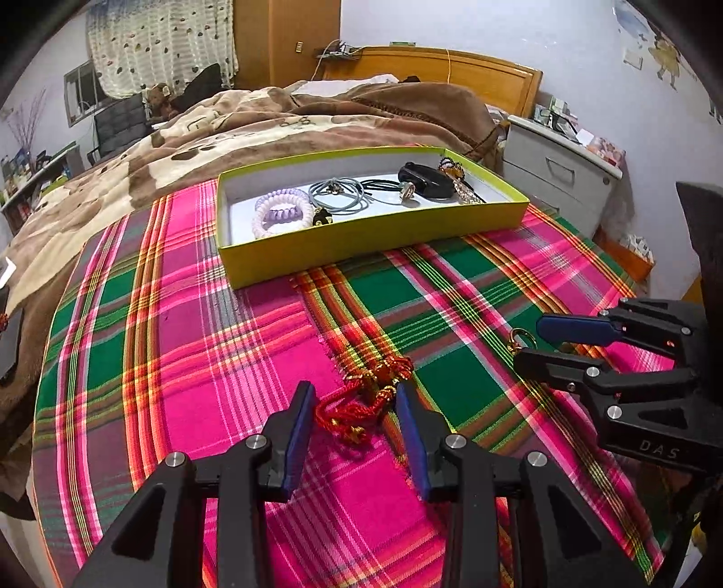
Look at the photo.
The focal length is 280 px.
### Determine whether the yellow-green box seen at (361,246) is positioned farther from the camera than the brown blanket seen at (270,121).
no

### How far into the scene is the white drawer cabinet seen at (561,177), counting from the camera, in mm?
about 607 mm

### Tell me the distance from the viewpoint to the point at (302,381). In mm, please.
about 117 mm

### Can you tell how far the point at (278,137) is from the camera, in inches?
about 23.1 in

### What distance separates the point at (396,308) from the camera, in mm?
about 166 mm

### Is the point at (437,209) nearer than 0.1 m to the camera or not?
no

